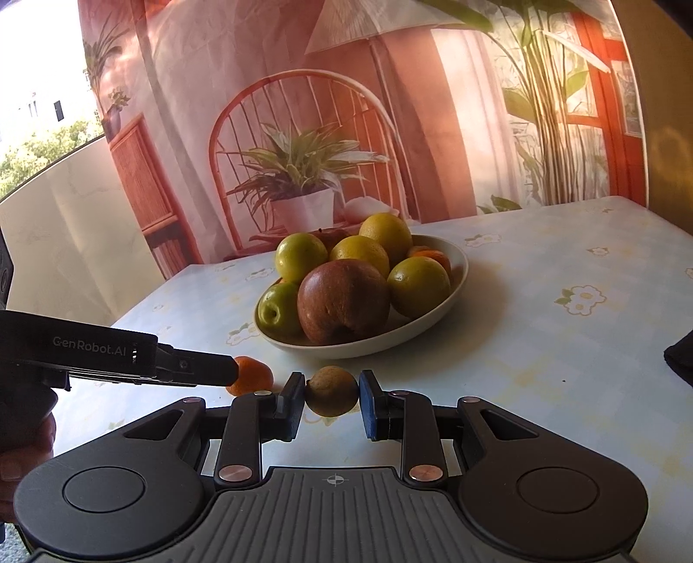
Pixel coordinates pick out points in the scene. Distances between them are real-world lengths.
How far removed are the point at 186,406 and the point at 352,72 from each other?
22.76 inches

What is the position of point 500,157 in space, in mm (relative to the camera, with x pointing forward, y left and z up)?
(473, -301, 260)

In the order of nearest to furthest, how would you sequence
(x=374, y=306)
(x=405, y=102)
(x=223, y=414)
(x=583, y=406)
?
(x=223, y=414), (x=583, y=406), (x=374, y=306), (x=405, y=102)

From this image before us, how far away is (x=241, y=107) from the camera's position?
1.780ft

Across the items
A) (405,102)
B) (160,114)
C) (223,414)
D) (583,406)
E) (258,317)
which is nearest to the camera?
(223,414)

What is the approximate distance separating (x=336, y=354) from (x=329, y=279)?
51 mm

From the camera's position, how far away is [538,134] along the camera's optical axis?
1.379ft

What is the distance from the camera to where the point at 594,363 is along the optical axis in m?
0.149

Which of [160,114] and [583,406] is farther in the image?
[160,114]

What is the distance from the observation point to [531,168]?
46.1 cm

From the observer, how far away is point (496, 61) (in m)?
0.376

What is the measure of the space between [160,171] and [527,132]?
81.0 cm

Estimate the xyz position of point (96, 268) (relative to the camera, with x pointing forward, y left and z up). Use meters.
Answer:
(0.906, 0.813, 0.122)

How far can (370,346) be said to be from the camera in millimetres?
209

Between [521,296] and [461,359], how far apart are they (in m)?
0.091

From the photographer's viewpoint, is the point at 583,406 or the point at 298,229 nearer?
the point at 583,406

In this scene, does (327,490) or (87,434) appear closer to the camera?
(327,490)

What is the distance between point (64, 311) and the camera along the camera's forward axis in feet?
2.799

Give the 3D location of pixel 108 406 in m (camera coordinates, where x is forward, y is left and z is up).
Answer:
(0.273, 0.237, -0.109)

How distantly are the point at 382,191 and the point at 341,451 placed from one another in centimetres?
50.1

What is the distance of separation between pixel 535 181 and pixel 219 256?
0.725 m

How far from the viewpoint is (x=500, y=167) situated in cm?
48.3

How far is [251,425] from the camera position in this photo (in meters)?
0.076
